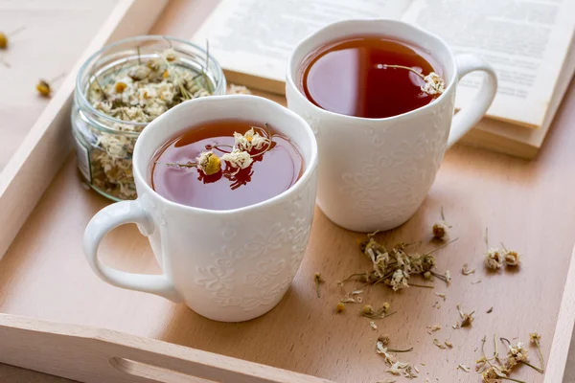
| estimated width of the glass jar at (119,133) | 0.092 m. |
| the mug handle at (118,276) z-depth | 0.592 m. |
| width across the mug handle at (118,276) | 0.033 m. |
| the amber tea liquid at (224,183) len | 0.073 m. |
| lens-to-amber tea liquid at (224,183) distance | 0.586 m. |
